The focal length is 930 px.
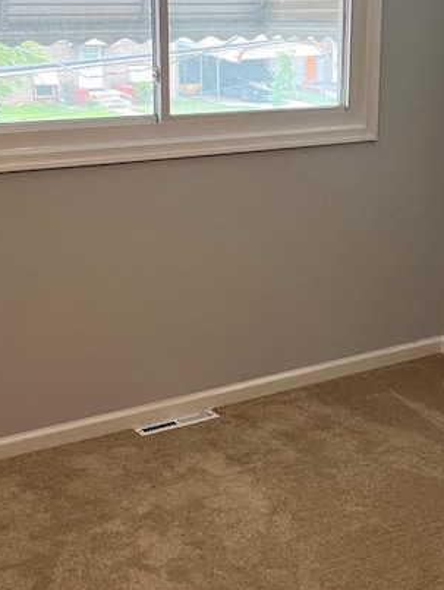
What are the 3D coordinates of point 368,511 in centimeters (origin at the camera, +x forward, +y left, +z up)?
(302, -47, -69)

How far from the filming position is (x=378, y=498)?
309 centimetres

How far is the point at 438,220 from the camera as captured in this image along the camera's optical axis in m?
4.11

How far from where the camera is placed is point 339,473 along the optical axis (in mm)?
3252

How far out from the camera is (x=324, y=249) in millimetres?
3862

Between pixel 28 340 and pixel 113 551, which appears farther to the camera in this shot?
pixel 28 340

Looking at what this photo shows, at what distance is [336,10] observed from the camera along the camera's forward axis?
12.1ft

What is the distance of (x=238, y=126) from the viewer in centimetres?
357

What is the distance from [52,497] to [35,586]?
1.58 feet

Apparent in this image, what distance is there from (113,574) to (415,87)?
2293 millimetres

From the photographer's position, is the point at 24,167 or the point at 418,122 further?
the point at 418,122

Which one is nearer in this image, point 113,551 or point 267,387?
point 113,551

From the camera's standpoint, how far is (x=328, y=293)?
12.9 ft

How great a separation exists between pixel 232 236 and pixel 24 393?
37.7 inches

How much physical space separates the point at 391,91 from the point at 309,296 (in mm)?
934

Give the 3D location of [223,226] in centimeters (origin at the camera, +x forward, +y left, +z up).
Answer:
(363, -1, 27)

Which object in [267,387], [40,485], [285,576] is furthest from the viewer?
[267,387]

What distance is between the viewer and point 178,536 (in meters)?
2.93

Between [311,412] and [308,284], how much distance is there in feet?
1.73

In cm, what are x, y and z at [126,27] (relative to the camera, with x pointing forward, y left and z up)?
(328, 34, 96)

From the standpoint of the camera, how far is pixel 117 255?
11.3 feet

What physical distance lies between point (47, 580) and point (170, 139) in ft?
5.14

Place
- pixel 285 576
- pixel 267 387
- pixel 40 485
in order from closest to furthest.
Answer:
pixel 285 576 → pixel 40 485 → pixel 267 387
